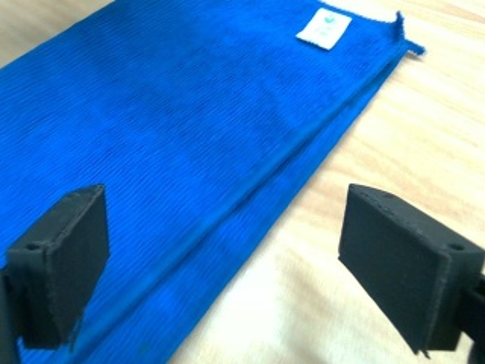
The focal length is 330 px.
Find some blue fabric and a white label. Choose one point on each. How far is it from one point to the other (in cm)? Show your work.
Blue fabric: pixel (176, 103), depth: about 16.7 cm
White label: pixel (323, 32), depth: about 19.0 cm
Offset across the image: about 9.6 cm
Depth offset = 19.0 - 16.7 = 2.3 cm
Distance = sqrt(offset across the image^2 + depth offset^2) = sqrt(9.6^2 + 2.3^2) = 9.9 cm
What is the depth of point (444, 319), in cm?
6.4
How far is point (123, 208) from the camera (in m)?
0.136
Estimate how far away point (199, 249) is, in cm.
12.7
